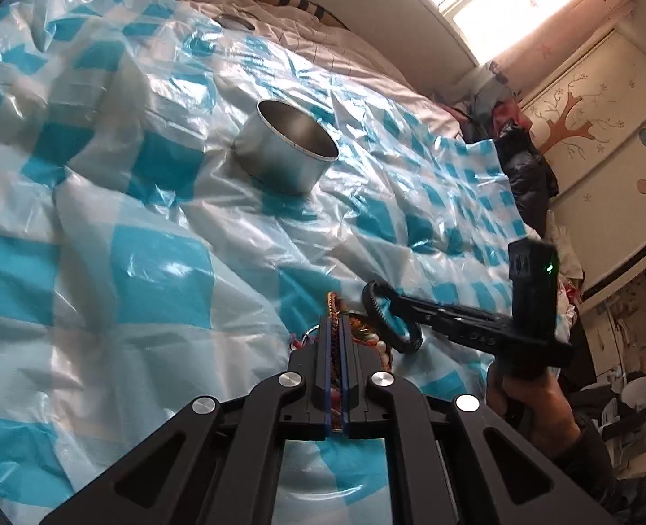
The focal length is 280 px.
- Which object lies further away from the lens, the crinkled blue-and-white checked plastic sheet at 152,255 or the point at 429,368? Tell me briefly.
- Farther: the point at 429,368
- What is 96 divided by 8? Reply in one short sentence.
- 96 divided by 8 is 12.
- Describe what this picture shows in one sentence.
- A black gripper reaches over a shiny checked plastic sheet where a metal cup-like container and a small pile of colourful beaded items lie, while a hand holds another black device at the right.
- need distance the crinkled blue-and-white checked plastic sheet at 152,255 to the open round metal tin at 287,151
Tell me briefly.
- Close to 14.6 cm.
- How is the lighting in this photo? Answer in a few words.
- Daylight from a bright, overexposed window
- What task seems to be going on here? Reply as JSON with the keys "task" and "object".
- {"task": "picking up or handling items with grippers", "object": "small colourful beaded items"}
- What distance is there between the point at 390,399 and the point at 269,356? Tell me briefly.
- I'd say 8.8 cm.
